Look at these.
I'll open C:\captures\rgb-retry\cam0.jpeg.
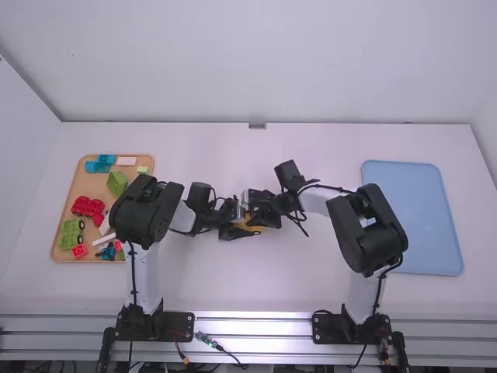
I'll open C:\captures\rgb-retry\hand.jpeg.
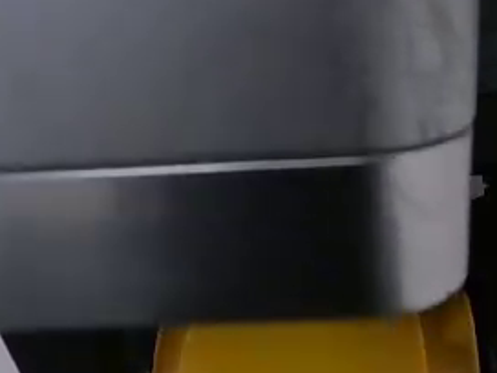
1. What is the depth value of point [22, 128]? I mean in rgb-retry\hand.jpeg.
4.0 centimeters
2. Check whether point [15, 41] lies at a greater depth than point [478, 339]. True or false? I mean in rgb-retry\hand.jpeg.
false
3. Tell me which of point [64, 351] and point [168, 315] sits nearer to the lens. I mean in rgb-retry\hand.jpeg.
point [168, 315]
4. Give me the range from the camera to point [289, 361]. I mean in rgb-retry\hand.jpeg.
9.0 centimeters
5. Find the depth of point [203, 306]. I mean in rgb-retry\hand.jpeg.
4.5 centimeters
